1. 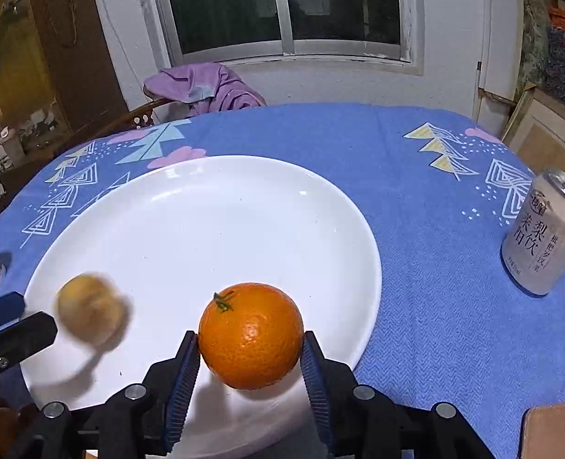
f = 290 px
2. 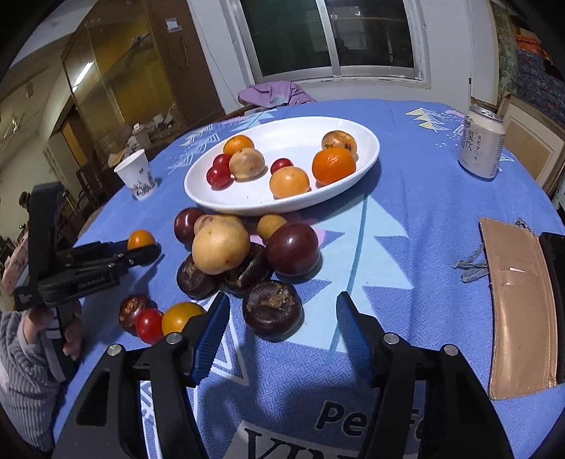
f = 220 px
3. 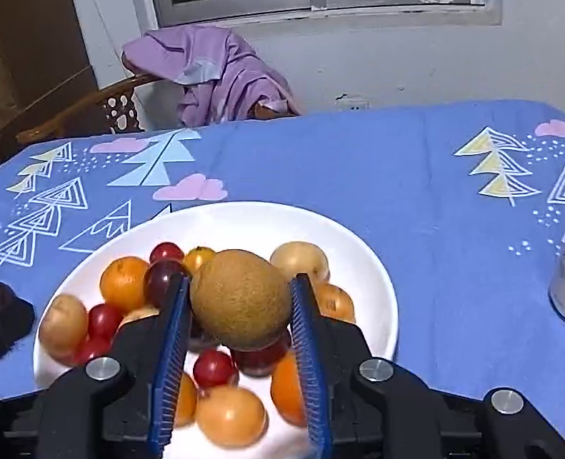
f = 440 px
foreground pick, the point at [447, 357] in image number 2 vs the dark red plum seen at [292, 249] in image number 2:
the point at [447, 357] in image number 2
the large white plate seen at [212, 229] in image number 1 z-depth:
228 mm
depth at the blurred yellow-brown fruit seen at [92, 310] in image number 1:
130 mm
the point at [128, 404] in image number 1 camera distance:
59 mm
